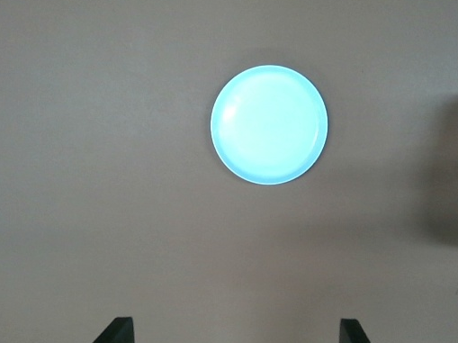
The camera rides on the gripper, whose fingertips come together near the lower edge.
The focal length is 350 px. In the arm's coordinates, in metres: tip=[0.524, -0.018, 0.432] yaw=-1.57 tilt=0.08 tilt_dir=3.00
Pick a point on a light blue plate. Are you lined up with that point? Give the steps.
Light blue plate: pixel (268, 114)
Where the gripper would land: (255, 199)
Error right in the picture ≈ 0.025 m
Error up in the picture ≈ 0.139 m
Picture right, in the arm's axes = (cos(yaw), sin(yaw)) = (cos(-1.57), sin(-1.57)) = (0.001, -1.000)
Picture up, in the arm's axes = (-sin(yaw), cos(yaw)) = (1.000, 0.001)
Move = error right * picture right + error up * picture up = 0.025 * (0.001, -1.000) + 0.139 * (1.000, 0.001) = (0.139, -0.025) m
New position = tip + move = (0.524, -0.018) + (0.139, -0.025) = (0.663, -0.043) m
Distance to move = sqrt(0.139^2 + (-0.025)^2) = 0.141 m
Lined up (within 0.02 m)? 0.141 >= 0.02, so no
